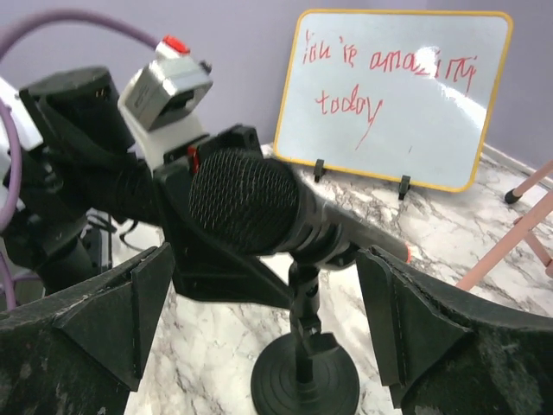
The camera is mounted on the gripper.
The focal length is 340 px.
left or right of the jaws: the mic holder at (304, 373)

That's right.

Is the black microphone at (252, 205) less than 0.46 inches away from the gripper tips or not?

No.

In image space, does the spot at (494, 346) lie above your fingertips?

No.

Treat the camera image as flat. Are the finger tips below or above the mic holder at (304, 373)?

In the camera image, the finger tips are above the mic holder at (304, 373).

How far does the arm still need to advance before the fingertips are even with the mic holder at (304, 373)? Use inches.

Approximately 0.4 inches.

